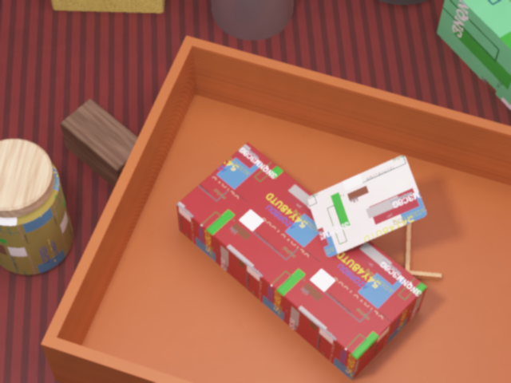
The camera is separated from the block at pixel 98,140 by 94.7 cm.
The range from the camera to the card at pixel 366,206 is 88.1 cm.
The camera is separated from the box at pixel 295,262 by 88.1 cm.
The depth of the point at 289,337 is 89.8 cm.
